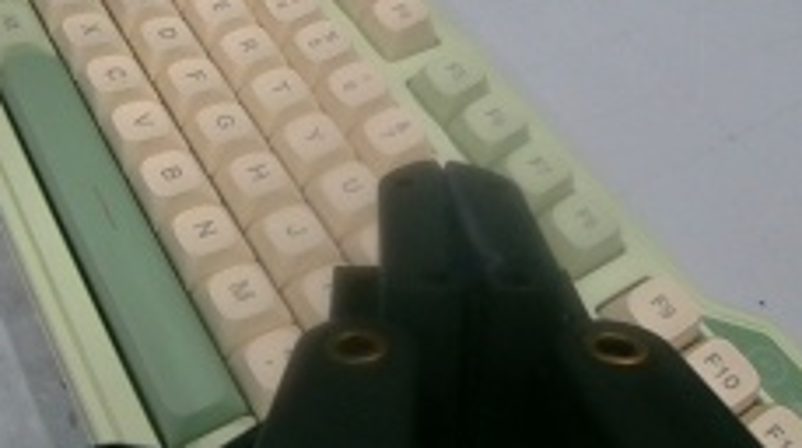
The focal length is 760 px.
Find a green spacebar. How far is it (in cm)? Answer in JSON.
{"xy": [187, 390], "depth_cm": 15.7}
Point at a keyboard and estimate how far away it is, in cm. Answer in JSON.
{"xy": [204, 61], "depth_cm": 21.3}
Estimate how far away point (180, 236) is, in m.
0.178
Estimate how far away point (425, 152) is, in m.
0.202
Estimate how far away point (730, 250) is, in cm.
24.7
